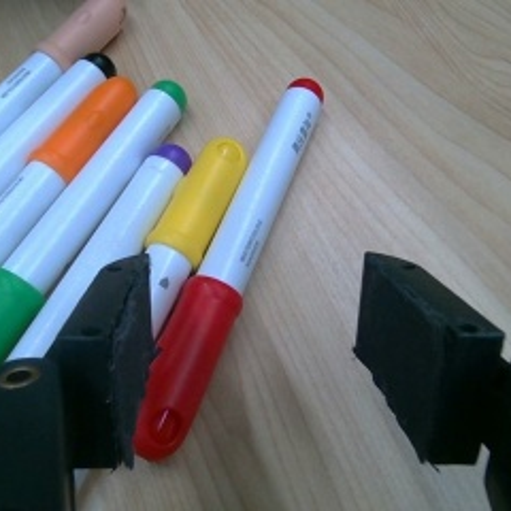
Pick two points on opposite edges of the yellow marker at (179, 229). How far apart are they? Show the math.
Physical size ≈ 1.5 cm
Opposite edges: (161, 219), (205, 244)
Size in the image = √((205 − 161)² + (244 − 219)²) = 51 px
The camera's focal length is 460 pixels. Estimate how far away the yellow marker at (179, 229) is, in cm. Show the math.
Depth = focal length × physical size / size in the image = 460 × 1.5 / 51 = 13.5 cm
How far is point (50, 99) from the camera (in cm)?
15.9
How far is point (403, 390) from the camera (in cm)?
8.1
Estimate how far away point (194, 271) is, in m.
0.13
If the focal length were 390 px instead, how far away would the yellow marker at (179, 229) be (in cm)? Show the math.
Depth = focal length × physical size / size in the image = 390 × 1.5 / 51 = 11.5 cm
